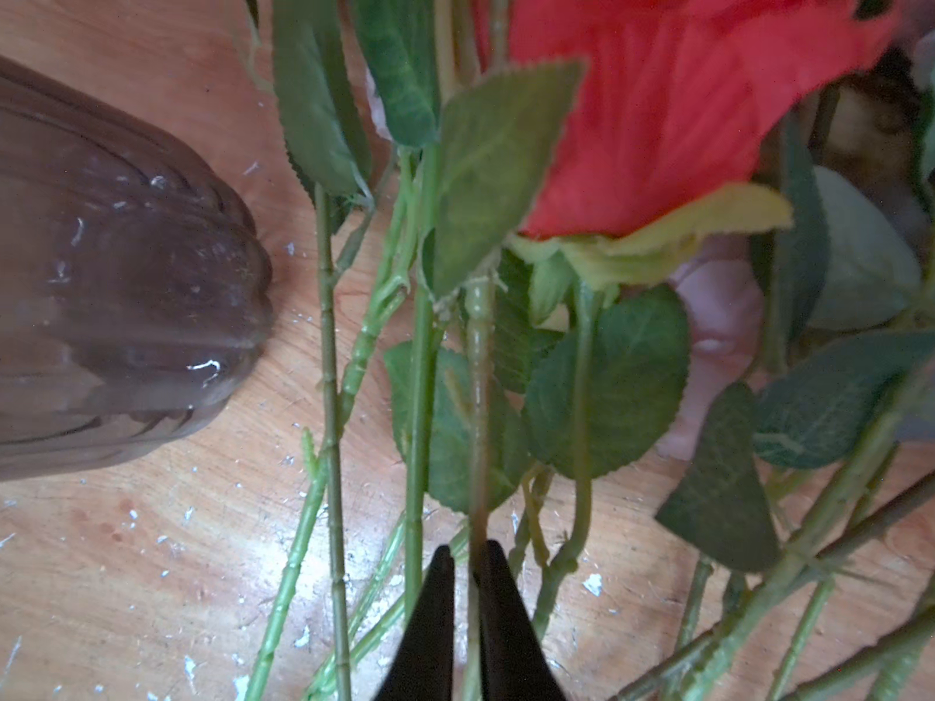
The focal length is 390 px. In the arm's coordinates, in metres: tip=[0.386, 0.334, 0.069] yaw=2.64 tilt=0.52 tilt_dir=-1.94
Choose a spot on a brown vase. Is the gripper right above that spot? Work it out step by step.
Brown vase: at (97, 266)
Where the gripper would land: (474, 492)
Offset right in the picture ≈ -0.080 m
Offset up in the picture ≈ 0.065 m
Picture right, in the arm's axes = (cos(yaw), sin(yaw)) = (cos(2.64), sin(2.64)) = (-0.877, 0.481)
Picture up, in the arm's axes = (-sin(yaw), cos(yaw)) = (-0.481, -0.877)
Move = offset right × picture right + offset up × picture up = -0.080 × (-0.877, 0.481) + 0.065 × (-0.481, -0.877) = (0.039, -0.095) m
New position = tip + move = (0.386, 0.334) + (0.039, -0.095) = (0.425, 0.239) m
Distance to move = √(0.039² + (-0.095)²) = 0.103 m
Lined up (within 0.02 m)? 0.103 ≥ 0.02, so no
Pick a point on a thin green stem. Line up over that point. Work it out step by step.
Thin green stem: at (899, 641)
Where the gripper would land: (474, 492)
Offset right in the picture ≈ 0.105 m
Offset up in the picture ≈ -0.018 m
Picture right, in the arm's axes = (cos(yaw), sin(yaw)) = (cos(2.64), sin(2.64)) = (-0.877, 0.481)
Picture up, in the arm's axes = (-sin(yaw), cos(yaw)) = (-0.481, -0.877)
Move = offset right × picture right + offset up × picture up = 0.105 × (-0.877, 0.481) + (-0.018) × (-0.481, -0.877) = (-0.083, 0.066) m
New position = tip + move = (0.386, 0.334) + (-0.083, 0.066) = (0.303, 0.400) m
Distance to move = √((-0.083)² + 0.066²) = 0.106 m
Already lined up (within 0.02 m)? 0.106 ≥ 0.02, so no
